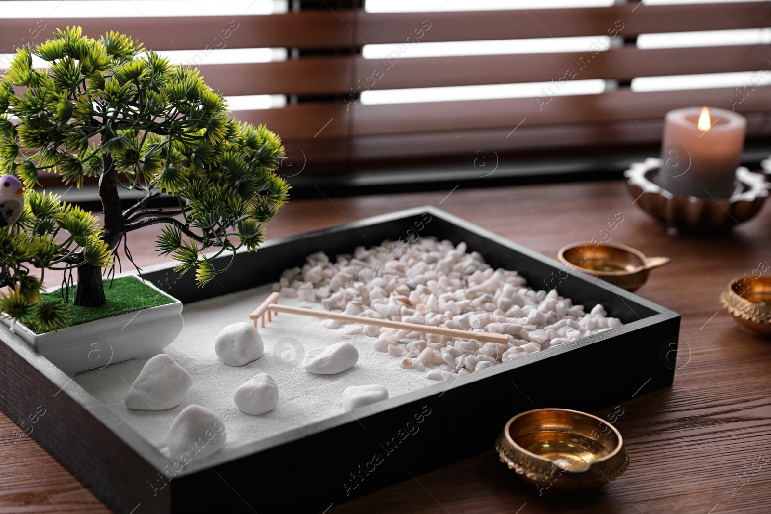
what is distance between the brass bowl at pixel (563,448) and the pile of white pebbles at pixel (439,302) ~131 mm
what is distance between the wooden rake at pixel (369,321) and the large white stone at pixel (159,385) ~118 mm
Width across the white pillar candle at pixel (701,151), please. ~57 mm
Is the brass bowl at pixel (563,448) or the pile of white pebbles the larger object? the pile of white pebbles
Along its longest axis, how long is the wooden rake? ~123 mm
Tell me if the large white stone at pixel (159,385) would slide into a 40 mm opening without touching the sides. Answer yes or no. yes
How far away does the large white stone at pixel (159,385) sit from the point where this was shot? ~509 mm
